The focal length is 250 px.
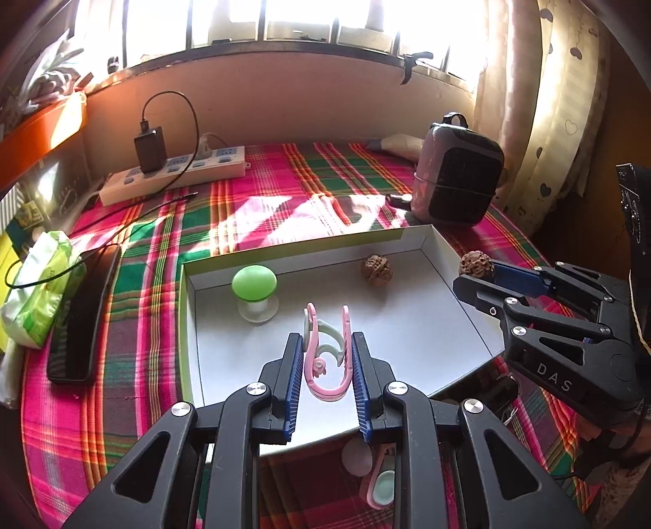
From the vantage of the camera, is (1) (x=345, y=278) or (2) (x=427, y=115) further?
(2) (x=427, y=115)

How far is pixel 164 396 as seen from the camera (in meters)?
0.138

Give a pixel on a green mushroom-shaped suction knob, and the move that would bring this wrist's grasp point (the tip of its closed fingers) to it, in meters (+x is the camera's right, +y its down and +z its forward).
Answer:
[254,291], offset (-0.049, -0.025, 0.040)

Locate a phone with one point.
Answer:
(84, 318)

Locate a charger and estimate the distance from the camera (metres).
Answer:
(150, 150), 0.271 metres

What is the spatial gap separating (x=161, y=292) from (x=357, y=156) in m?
0.404

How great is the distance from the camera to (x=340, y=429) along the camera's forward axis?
0.469 feet

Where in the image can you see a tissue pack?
(40, 289)

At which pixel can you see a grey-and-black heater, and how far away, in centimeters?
(458, 173), 24.2 centimeters

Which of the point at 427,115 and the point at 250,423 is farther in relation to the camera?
the point at 427,115

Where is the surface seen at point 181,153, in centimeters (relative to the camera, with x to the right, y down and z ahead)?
(-28.9, -24.8, 40.0)

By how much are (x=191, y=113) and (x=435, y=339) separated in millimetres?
529

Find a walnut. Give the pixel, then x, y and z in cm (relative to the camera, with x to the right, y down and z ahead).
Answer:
(377, 269), at (4.4, -0.6, 20.7)

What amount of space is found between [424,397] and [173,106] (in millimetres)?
548

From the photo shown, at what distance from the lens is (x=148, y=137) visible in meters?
0.254

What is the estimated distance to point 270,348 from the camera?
0.176m

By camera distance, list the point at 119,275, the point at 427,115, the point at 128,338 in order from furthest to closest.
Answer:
the point at 427,115
the point at 119,275
the point at 128,338

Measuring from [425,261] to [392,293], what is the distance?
0.066 meters

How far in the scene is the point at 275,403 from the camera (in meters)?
0.072

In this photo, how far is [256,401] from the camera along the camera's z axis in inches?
2.78

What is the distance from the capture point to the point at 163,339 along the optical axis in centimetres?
16.8

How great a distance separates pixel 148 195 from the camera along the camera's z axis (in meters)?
0.297

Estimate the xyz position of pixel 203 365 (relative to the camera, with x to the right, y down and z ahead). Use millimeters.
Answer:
(-88, 64, 158)
